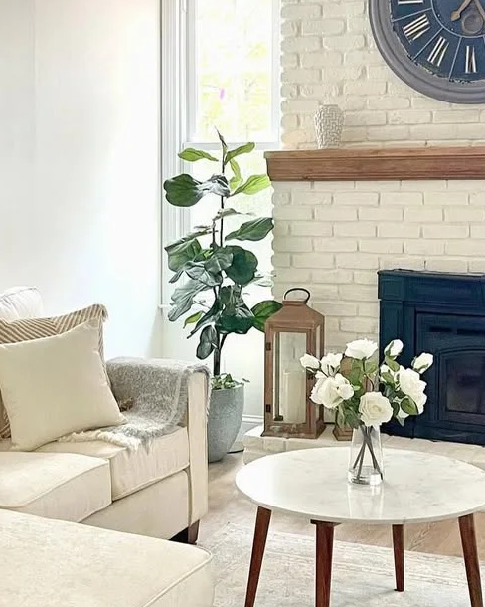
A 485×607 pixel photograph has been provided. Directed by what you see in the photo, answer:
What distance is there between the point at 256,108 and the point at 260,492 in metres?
2.90

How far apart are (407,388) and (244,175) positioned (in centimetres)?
262

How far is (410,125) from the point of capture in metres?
4.74

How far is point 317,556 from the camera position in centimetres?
279

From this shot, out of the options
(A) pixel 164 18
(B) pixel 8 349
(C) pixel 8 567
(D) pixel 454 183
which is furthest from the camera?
(A) pixel 164 18

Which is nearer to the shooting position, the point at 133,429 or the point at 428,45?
the point at 133,429

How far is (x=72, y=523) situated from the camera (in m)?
2.72

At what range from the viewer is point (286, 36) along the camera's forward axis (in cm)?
491

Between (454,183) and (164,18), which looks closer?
(454,183)

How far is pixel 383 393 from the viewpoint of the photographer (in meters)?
3.15

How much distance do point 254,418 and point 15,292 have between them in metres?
1.83

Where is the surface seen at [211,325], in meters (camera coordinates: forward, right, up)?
(5.27, -0.15, -0.11)

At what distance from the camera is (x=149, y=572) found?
7.84 ft

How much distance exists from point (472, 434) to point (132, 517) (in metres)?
1.71

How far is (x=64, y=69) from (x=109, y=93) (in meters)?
0.44

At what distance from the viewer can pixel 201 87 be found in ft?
18.3

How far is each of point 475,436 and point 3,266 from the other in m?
2.09

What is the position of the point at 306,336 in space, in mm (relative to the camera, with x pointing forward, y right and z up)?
(4823, 289, -147)

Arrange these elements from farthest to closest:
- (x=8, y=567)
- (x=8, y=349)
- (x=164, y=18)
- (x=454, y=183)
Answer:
(x=164, y=18) → (x=454, y=183) → (x=8, y=349) → (x=8, y=567)

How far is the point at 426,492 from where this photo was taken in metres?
2.97

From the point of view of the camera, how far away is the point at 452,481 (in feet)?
10.1

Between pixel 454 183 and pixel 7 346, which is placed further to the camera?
pixel 454 183

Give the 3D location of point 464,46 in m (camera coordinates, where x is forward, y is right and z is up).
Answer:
(4.54, 0.96, 1.11)
